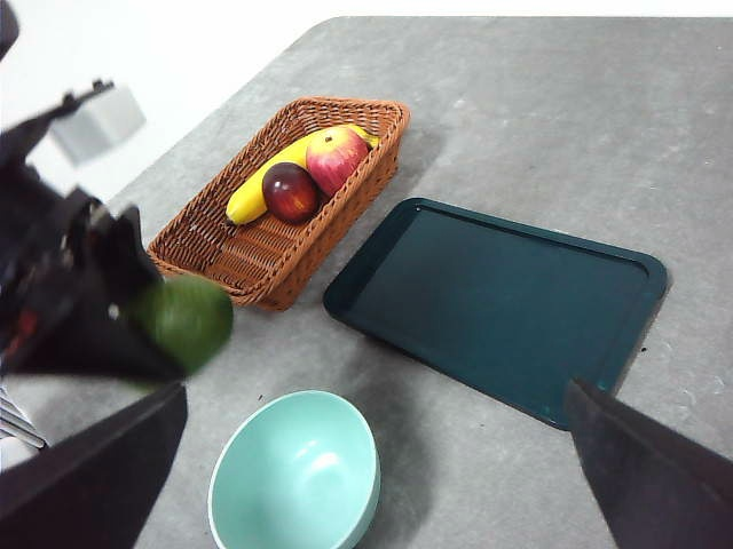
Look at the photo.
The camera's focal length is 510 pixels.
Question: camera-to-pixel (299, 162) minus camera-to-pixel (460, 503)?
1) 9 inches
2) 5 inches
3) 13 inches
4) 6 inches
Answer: 1)

